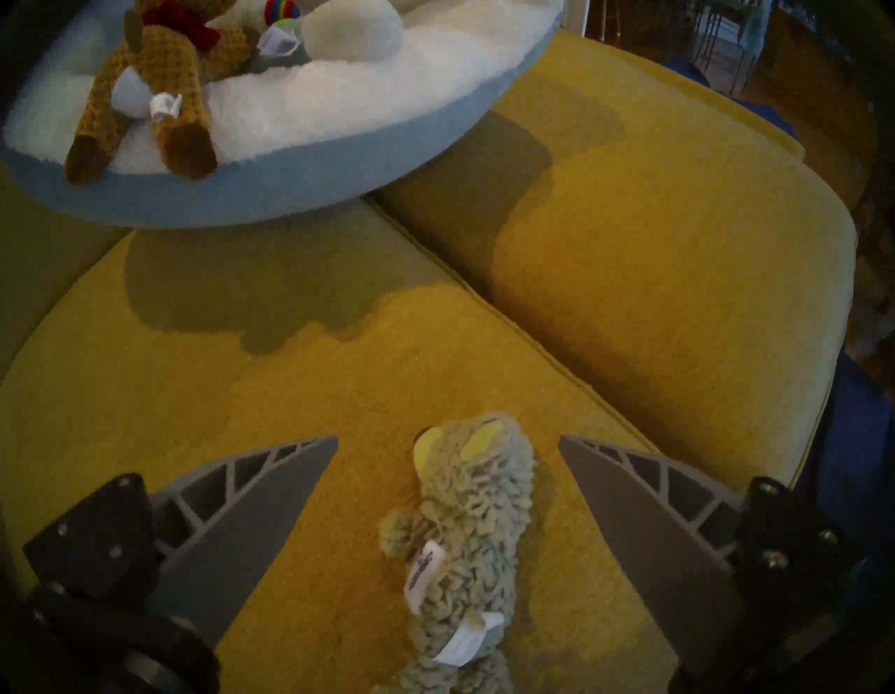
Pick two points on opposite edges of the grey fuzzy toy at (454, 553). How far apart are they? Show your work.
Actual size ≈ 6.2 cm
Endpoints: (380, 548), (518, 559)
Apparent size = √((518 − 380)² + (559 − 548)²) = 138 px
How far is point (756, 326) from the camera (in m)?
0.236
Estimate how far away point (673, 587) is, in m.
0.059
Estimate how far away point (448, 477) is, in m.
0.138
